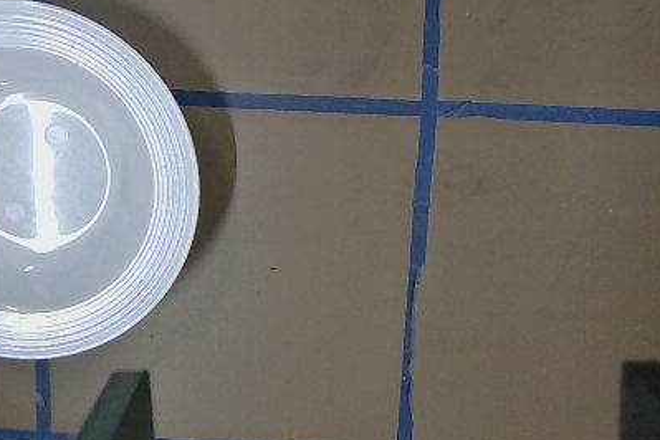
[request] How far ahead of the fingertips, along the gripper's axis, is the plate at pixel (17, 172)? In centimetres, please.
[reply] 33.0 centimetres
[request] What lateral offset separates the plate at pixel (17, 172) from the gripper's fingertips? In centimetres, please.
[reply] 20.9 centimetres left
